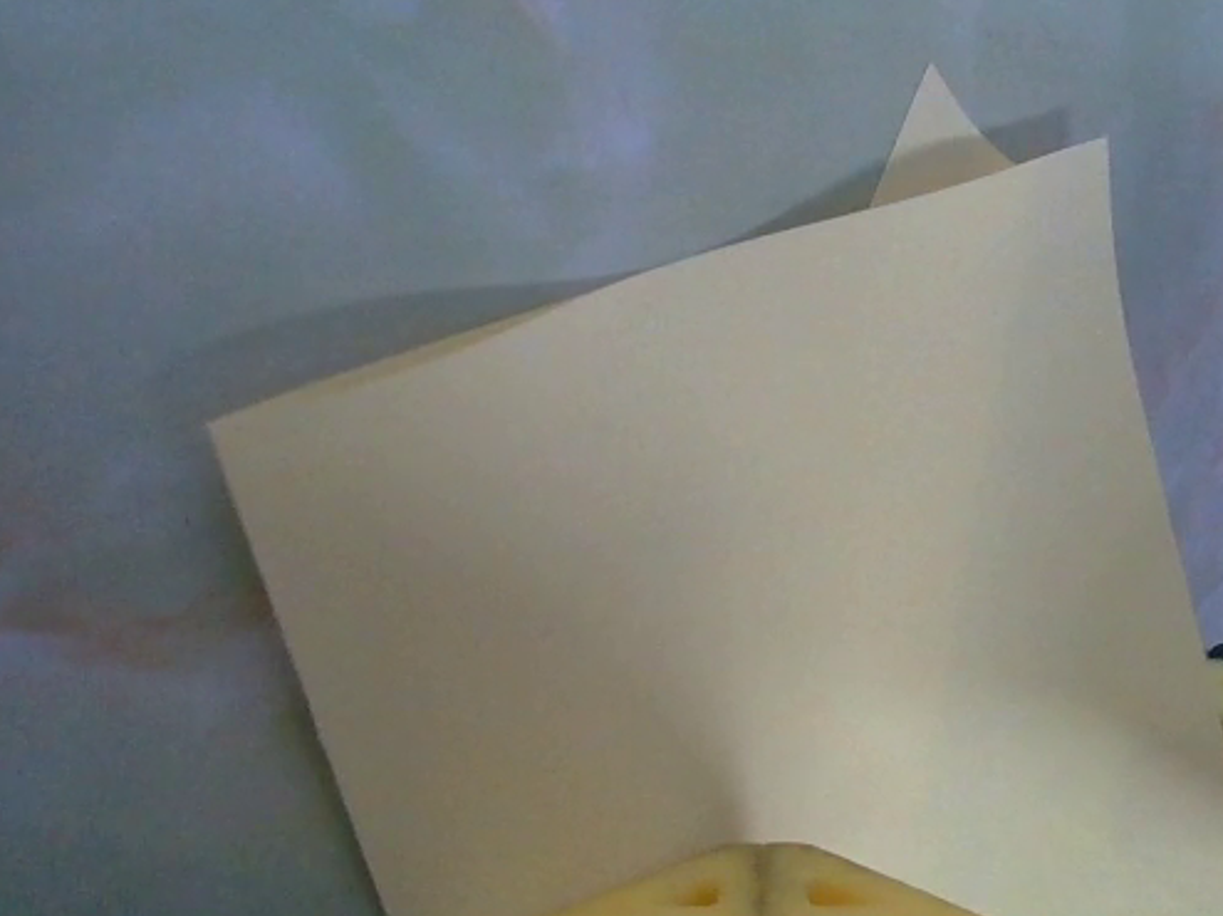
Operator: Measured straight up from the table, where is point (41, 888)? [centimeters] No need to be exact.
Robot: about 0 centimetres
